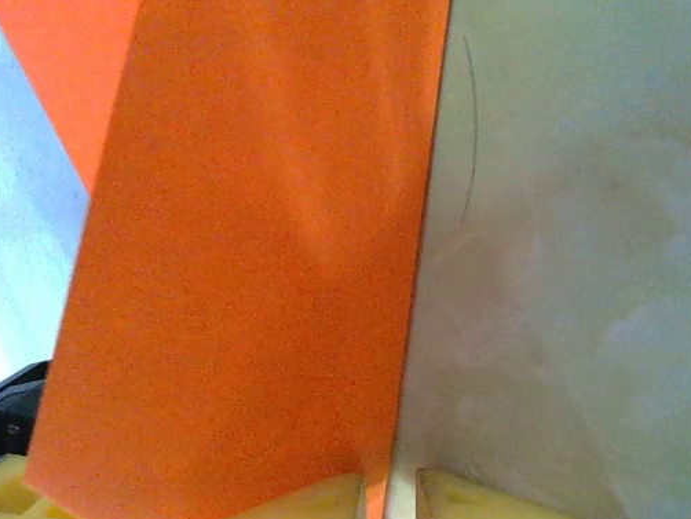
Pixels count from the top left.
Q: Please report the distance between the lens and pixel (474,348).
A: Approx. 73 mm
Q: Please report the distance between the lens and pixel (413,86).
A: Approx. 65 mm
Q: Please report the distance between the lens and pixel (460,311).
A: Approx. 74 mm
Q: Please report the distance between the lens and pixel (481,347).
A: Approx. 72 mm
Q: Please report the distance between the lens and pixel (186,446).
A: Approx. 80 mm
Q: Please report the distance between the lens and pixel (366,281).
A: Approx. 78 mm
